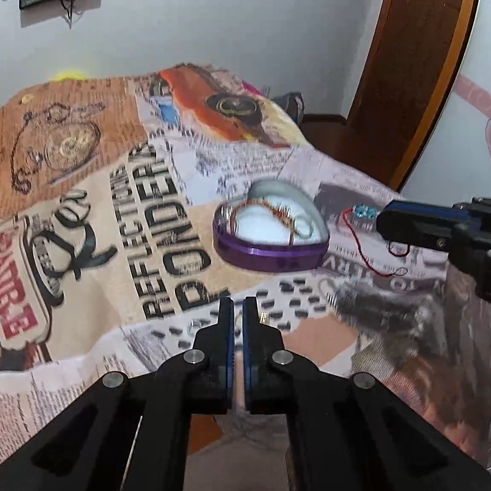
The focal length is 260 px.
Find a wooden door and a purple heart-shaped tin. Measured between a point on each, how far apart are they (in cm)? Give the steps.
Wooden door: pixel (418, 72), depth ~ 117.6 cm
Purple heart-shaped tin: pixel (273, 251), depth ~ 20.2 cm
Gap across the image ~ 163.6 cm
Depth gap = 117.6 - 20.2 = 97.4 cm
Total distance = sqrt(gap across the image**2 + depth gap**2) = sqrt(163.6**2 + 97.4**2) = 190.4 cm
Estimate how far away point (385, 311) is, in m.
0.179
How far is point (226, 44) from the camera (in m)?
1.177
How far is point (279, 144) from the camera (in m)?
0.375
